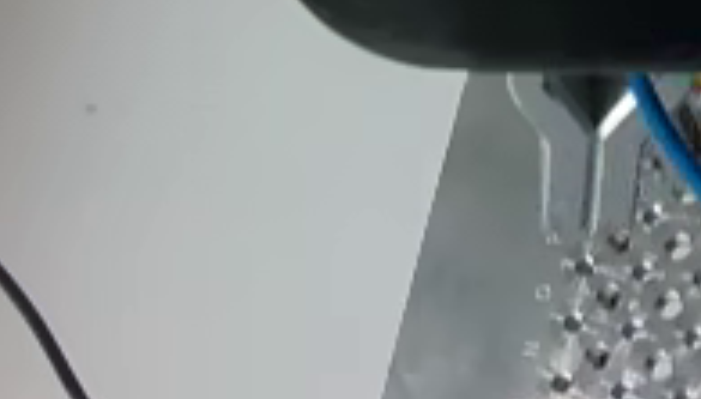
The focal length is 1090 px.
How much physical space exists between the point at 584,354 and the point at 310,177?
1.018 meters

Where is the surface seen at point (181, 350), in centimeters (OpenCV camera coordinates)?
(-19.4, 17.6, 133.4)

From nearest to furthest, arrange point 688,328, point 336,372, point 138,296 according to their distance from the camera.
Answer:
point 688,328, point 336,372, point 138,296

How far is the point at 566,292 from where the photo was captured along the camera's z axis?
14.12 inches

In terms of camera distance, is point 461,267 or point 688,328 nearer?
point 688,328

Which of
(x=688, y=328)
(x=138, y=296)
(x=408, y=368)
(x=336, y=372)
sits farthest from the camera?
(x=138, y=296)

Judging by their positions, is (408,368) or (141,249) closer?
(408,368)

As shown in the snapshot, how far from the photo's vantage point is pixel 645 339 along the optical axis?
34.0cm

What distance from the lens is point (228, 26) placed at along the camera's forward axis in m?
1.479

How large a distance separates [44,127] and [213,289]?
389mm

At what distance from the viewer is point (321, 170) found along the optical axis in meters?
1.354

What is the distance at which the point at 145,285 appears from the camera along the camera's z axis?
1386 millimetres

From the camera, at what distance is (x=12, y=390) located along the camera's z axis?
53.48 inches

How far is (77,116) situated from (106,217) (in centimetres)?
17.0

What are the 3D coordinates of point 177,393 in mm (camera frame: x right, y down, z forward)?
(-195, 222, 1314)

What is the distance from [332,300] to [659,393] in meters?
1.007

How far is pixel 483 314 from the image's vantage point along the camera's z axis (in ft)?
1.212

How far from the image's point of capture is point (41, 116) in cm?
156.8

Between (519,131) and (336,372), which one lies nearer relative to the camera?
(519,131)

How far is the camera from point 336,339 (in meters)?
1.313

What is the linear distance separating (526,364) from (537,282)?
0.093 feet

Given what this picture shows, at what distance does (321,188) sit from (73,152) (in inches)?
14.62

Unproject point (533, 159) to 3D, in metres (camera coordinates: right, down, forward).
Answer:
(0.065, -0.014, 0.385)
